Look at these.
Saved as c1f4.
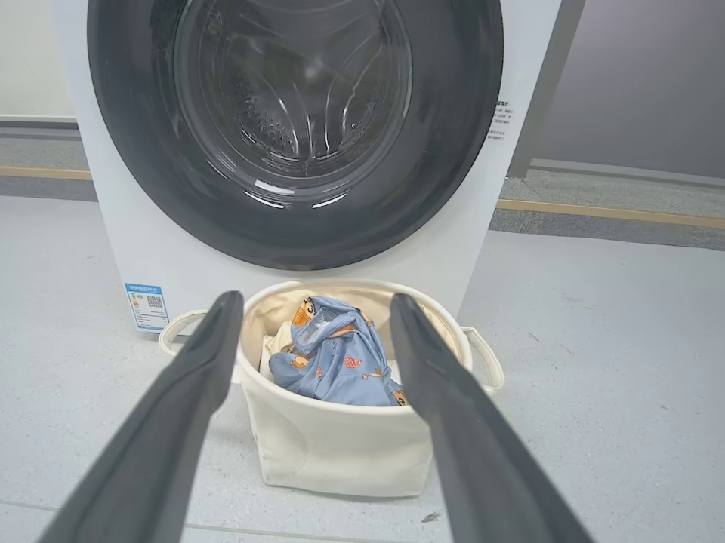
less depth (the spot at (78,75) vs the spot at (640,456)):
the spot at (78,75)
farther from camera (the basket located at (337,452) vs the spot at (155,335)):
the spot at (155,335)
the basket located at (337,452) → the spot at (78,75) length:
59.3 cm
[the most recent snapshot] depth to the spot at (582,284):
107.7 cm
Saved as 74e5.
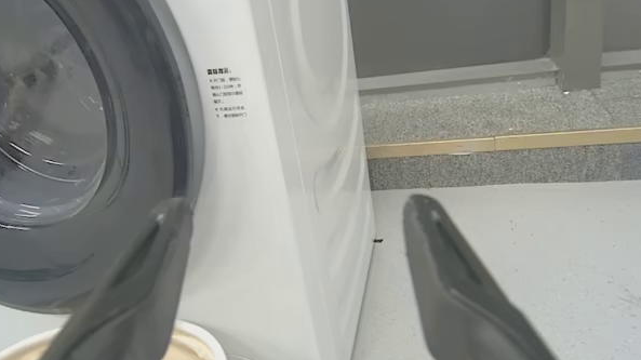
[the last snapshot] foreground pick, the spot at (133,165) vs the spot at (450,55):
the spot at (133,165)
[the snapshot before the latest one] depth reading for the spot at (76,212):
117.2 cm
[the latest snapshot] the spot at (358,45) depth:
133.5 cm
